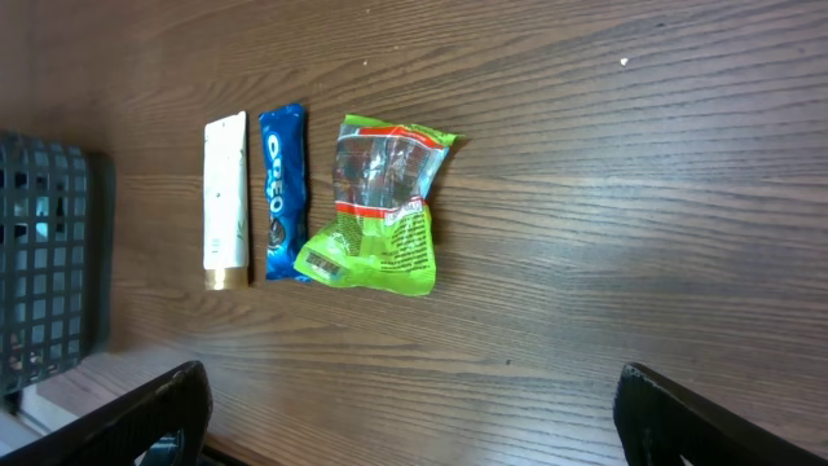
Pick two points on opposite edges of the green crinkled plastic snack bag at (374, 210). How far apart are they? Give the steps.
Physical span ≈ 14.8 cm
Edges: (363, 284), (388, 123)
Span in pixels = √((388 - 363)² + (284 - 123)²) = 163 px
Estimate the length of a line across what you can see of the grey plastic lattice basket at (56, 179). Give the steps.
Physical span ≈ 32.8 cm
Edges: (56, 144), (56, 373)
Span in pixels = 373 - 144 = 229 px
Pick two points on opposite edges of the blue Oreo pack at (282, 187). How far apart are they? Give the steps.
Physical span ≈ 18.5 cm
Edges: (281, 108), (284, 277)
Span in pixels = √((284 - 281)² + (277 - 108)²) = 169 px
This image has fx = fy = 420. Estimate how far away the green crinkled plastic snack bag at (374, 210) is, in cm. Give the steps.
Depth = focal length × physical span / span in pixels = 420 × 14.8 / 163 = 38.1 cm
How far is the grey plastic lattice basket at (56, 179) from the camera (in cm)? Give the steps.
Depth = focal length × physical span / span in pixels = 420 × 32.8 / 229 = 60.2 cm
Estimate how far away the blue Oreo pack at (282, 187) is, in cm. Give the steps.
Depth = focal length × physical span / span in pixels = 420 × 18.5 / 169 = 46.0 cm
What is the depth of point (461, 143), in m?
0.38
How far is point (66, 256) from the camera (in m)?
0.59
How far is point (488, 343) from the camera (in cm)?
37.7
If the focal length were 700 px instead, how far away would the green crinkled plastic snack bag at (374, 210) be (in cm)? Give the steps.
Depth = focal length × physical span / span in pixels = 700 × 14.8 / 163 = 63.6 cm
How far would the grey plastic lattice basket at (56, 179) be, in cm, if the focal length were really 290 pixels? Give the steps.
Depth = focal length × physical span / span in pixels = 290 × 32.8 / 229 = 41.5 cm
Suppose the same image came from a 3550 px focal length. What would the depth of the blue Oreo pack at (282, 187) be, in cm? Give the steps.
Depth = focal length × physical span / span in pixels = 3550 × 18.5 / 169 = 388.6 cm
